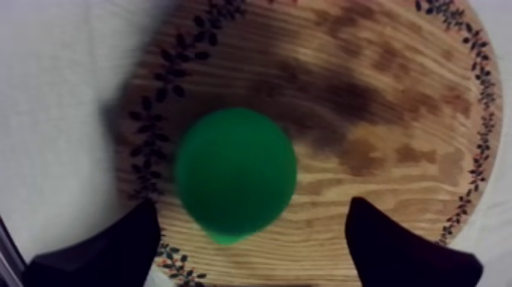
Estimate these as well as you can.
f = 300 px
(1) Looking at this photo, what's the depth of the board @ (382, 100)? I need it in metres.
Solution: 0.181m
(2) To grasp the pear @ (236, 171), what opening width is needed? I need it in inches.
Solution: 2.3in
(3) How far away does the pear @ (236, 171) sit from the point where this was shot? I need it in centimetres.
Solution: 12.9cm
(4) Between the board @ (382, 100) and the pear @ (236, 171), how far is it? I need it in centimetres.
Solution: 11.1cm
